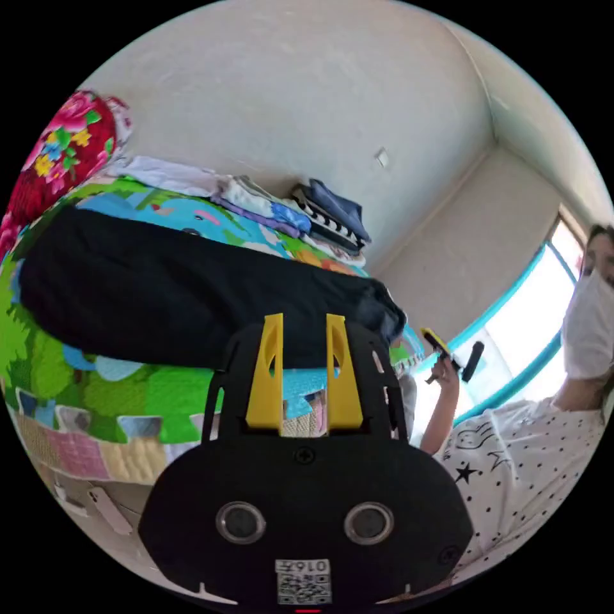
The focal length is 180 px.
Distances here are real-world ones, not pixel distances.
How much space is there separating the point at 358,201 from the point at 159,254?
124.0 centimetres

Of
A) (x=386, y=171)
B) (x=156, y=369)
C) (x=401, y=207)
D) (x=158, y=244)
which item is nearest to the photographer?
(x=156, y=369)

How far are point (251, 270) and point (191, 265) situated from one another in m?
0.117

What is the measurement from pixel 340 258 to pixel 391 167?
81.7 centimetres

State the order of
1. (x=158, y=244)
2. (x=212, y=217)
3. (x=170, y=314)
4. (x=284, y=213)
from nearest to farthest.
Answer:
(x=170, y=314) < (x=158, y=244) < (x=212, y=217) < (x=284, y=213)

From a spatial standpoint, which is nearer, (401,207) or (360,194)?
(360,194)

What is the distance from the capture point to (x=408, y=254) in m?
1.678

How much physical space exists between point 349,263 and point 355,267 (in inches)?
3.40

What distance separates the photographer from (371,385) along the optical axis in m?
0.073

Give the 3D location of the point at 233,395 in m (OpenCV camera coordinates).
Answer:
(-0.032, 0.035, 0.068)

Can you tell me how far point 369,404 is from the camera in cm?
6.6

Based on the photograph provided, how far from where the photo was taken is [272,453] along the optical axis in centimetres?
4.5

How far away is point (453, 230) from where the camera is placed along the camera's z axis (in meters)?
1.316

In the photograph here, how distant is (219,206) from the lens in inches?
19.28

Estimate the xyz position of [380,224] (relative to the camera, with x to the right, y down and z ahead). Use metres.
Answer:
(0.611, -0.741, 1.336)

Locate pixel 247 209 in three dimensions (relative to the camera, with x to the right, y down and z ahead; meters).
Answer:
(-0.206, -0.348, 0.530)

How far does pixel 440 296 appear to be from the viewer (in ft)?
4.719

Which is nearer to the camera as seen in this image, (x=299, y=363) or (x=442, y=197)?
(x=299, y=363)

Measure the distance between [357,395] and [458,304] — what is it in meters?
1.847

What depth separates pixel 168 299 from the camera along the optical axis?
0.597 ft

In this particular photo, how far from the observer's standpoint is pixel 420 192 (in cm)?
117.3

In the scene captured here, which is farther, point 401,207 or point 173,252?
point 401,207

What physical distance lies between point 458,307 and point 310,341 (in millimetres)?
1709
